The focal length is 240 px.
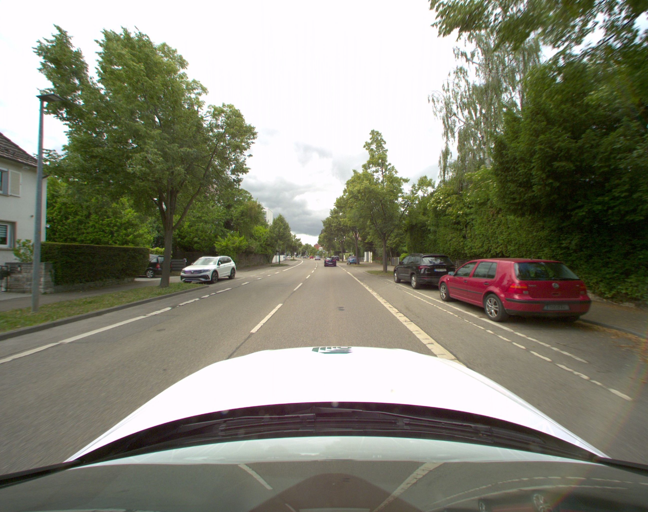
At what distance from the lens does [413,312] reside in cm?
650

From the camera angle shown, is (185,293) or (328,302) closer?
(328,302)

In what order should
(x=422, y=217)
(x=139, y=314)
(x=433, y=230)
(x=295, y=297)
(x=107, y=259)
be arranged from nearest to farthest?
1. (x=139, y=314)
2. (x=295, y=297)
3. (x=107, y=259)
4. (x=433, y=230)
5. (x=422, y=217)

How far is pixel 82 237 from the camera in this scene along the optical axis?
60.5 feet

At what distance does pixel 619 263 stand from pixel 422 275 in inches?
214

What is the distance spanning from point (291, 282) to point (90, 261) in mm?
9183

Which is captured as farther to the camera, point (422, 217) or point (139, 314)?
point (422, 217)

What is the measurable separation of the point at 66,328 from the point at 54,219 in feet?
66.5

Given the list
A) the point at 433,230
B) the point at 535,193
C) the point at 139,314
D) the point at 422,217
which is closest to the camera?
the point at 535,193

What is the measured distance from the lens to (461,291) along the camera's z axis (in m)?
6.96

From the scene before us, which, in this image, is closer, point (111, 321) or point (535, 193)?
point (111, 321)

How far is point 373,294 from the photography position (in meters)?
9.49

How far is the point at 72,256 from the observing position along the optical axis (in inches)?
396

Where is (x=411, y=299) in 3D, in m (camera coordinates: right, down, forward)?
(2.82, 1.52, 8.27)

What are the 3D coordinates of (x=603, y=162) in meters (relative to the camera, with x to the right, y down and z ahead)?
(6.07, -2.00, 5.35)

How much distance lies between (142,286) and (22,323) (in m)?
7.11

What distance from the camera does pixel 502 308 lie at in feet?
17.4

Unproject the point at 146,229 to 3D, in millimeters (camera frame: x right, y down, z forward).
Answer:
(-16347, -2207, 21831)

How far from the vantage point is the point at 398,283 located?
13324mm

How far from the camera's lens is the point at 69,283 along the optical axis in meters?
10.1

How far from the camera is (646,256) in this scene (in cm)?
596

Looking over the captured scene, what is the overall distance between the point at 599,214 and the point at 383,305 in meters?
5.84

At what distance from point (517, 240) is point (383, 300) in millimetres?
6112
